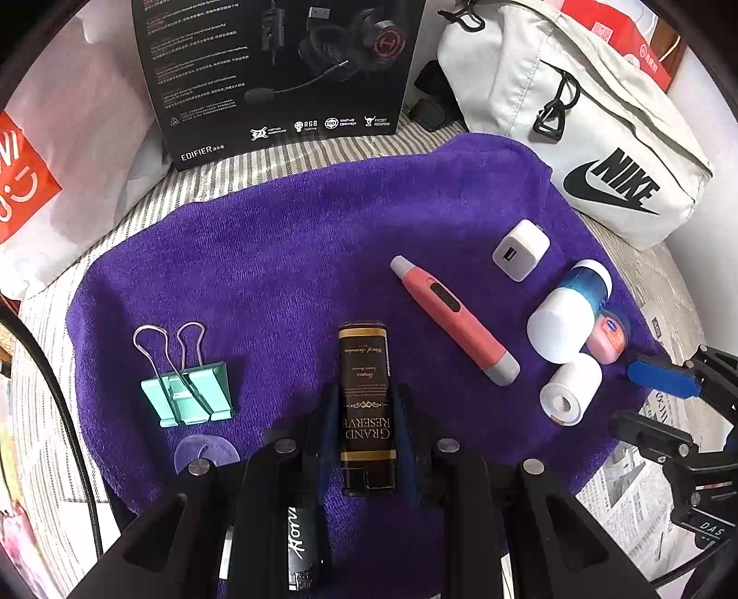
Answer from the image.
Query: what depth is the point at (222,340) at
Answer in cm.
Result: Roughly 13.2 cm.
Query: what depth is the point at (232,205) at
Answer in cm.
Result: Roughly 13.2 cm.
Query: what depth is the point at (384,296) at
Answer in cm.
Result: Roughly 15.2 cm.
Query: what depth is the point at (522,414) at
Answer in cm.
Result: Roughly 13.2 cm.
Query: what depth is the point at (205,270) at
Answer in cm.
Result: Roughly 14.0 cm.
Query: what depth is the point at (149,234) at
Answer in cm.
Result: Roughly 11.8 cm.
